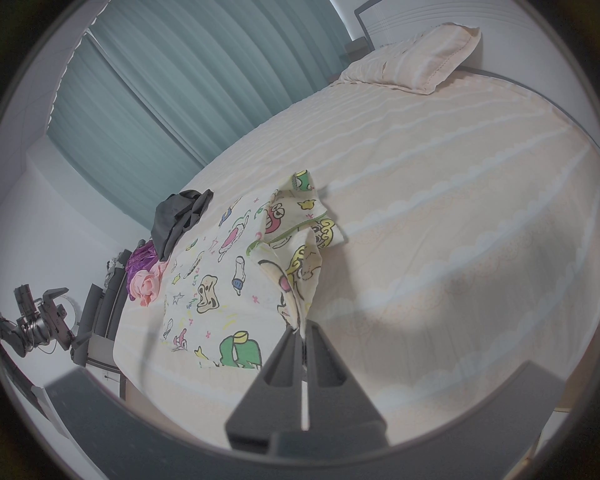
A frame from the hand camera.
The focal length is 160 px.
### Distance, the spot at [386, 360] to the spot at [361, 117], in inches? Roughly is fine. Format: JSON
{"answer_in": 17}

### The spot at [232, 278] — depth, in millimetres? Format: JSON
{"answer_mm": 138}

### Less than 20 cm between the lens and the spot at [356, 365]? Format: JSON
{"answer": true}

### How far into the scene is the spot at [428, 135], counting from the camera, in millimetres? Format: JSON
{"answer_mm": 178}

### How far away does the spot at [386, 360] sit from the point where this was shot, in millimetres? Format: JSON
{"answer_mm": 90}

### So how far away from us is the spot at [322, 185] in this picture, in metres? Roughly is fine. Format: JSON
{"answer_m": 0.23}

